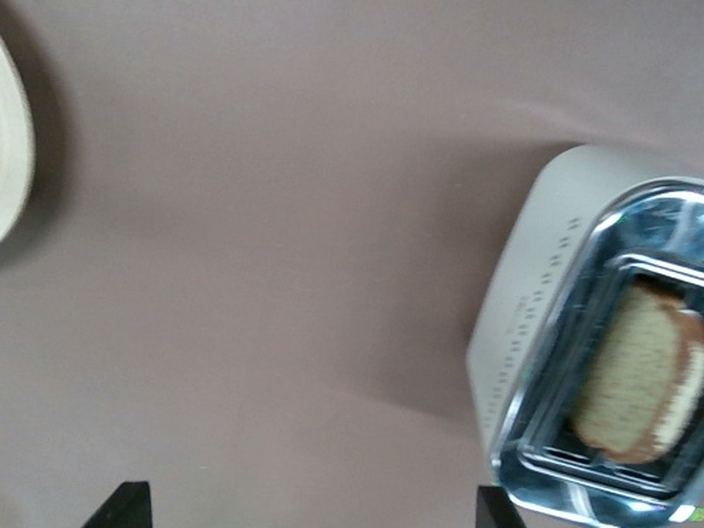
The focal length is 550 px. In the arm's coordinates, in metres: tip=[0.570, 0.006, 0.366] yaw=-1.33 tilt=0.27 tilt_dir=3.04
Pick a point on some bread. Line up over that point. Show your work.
Bread: pixel (647, 376)
Going straight down, the gripper lands at: (376, 217)
Gap right in the picture ~ 0.169 m
Gap up in the picture ~ -0.047 m
Picture right, in the arm's axes = (cos(yaw), sin(yaw)) = (cos(-1.33), sin(-1.33)) = (0.238, -0.971)
Picture up, in the arm's axes = (-sin(yaw), cos(yaw)) = (0.971, 0.238)
Move = gap right * picture right + gap up * picture up = 0.169 * (0.238, -0.971) + (-0.047) * (0.971, 0.238) = (-0.005, -0.175) m
New position = tip + move = (0.570, 0.006) + (-0.005, -0.175) = (0.565, -0.169) m
Distance to move = sqrt((-0.005)**2 + (-0.175)**2) = 0.175 m
Lined up before moving (within 0.02 m)? 0.175 >= 0.02, so no
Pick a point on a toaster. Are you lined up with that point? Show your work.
Toaster: pixel (610, 222)
Going straight down, the gripper lands at: (376, 217)
Gap right in the picture ~ 0.142 m
Gap up in the picture ~ 0.039 m
Picture right, in the arm's axes = (cos(yaw), sin(yaw)) = (cos(-1.33), sin(-1.33)) = (0.238, -0.971)
Picture up, in the arm's axes = (-sin(yaw), cos(yaw)) = (0.971, 0.238)
Move = gap right * picture right + gap up * picture up = 0.142 * (0.238, -0.971) + 0.039 * (0.971, 0.238) = (0.072, -0.129) m
New position = tip + move = (0.570, 0.006) + (0.072, -0.129) = (0.642, -0.123) m
Distance to move = sqrt(0.072**2 + (-0.129)**2) = 0.148 m
Lined up (within 0.02 m)? 0.148 >= 0.02, so no
